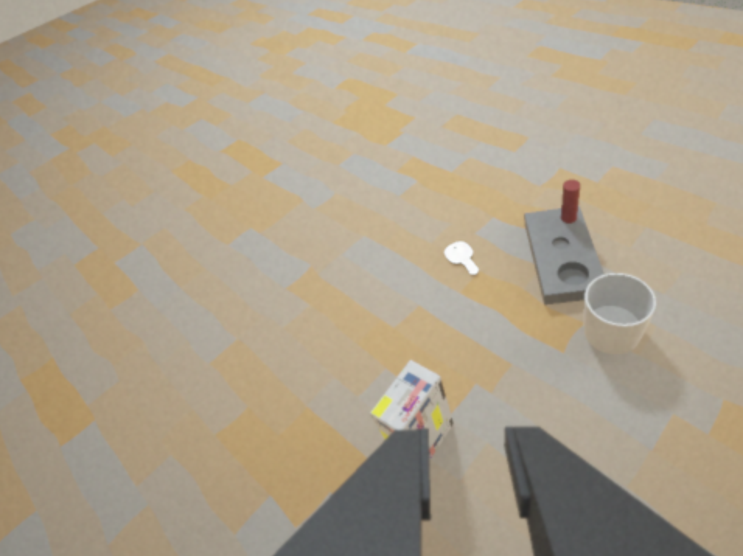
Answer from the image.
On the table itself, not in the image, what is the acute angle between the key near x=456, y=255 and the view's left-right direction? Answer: 67 deg
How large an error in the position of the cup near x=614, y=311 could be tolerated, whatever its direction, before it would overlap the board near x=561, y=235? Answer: 0.4 in
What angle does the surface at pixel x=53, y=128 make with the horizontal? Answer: 0 deg
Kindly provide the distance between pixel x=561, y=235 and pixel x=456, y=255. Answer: 3.8 in
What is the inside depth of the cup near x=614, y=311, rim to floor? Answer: 1.4 in
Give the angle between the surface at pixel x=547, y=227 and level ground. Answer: 0 deg
